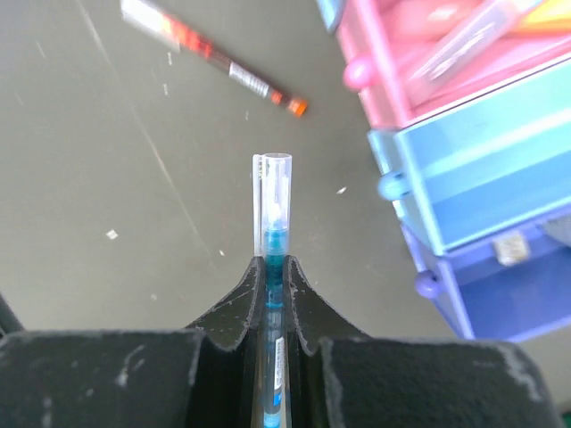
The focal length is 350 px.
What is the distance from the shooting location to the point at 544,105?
24.2cm

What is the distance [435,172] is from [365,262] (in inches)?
3.42

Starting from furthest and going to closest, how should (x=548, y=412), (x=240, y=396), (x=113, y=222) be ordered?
(x=113, y=222) > (x=240, y=396) > (x=548, y=412)

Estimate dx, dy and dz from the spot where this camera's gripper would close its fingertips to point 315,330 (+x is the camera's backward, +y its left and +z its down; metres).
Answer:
(0.074, -0.010, 0.004)

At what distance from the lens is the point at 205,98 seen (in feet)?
0.830

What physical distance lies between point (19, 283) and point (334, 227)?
0.273 metres

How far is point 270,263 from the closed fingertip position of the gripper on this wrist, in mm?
17

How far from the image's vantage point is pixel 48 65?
0.824 feet

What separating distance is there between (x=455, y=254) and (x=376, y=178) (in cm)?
8.7

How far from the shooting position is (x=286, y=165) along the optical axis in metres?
0.136

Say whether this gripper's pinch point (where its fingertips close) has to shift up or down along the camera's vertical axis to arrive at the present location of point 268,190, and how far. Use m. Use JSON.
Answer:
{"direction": "up", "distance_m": 0.030}

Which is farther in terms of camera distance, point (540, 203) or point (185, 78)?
point (185, 78)

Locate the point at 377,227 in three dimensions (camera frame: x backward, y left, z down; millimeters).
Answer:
(-272, -72, 8)

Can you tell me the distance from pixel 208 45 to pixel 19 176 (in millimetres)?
182

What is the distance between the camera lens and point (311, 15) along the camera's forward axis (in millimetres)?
236

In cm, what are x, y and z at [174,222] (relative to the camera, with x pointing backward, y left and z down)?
(-27.8, 8.8, 0.4)

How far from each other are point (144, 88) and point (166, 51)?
0.031 metres

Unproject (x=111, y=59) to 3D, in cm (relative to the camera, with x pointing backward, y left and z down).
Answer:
(-24.8, 12.5, -11.3)

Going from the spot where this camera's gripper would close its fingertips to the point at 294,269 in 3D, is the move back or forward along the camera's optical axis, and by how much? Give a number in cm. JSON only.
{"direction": "back", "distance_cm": 2.5}

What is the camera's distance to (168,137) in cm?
26.1

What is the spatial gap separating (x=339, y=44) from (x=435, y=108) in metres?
0.095

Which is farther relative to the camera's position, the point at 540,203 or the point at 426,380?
the point at 540,203

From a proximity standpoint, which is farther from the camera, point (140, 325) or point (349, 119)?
point (140, 325)

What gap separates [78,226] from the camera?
0.282m

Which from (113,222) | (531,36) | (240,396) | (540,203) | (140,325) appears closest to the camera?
(240,396)

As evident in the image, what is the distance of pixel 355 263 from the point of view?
28.0 centimetres

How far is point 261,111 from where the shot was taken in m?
0.254
